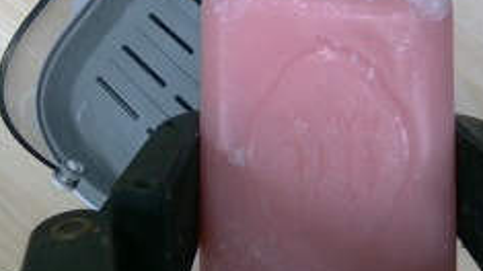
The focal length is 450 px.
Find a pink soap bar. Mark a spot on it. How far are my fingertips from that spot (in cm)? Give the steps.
Where the fingertips would meet: pixel (320, 142), depth ≈ 11.2 cm
Pink soap bar: pixel (329, 111), depth ≈ 8.3 cm
Forward = object depth - fingertip depth = 8.3 - 11.2 = -2.9 cm
Right of the fingertips ≈ 0.0 cm
Down from the fingertips ≈ -0.7 cm
Total distance = √(forward² + right² + down²) = √((-2.9)² + 0.0² + (-0.7)²) = 3.0 cm
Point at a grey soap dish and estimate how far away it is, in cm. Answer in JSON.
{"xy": [99, 68], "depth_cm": 17.7}
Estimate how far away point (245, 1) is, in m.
0.08
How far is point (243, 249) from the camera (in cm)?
8.4
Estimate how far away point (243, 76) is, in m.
0.08
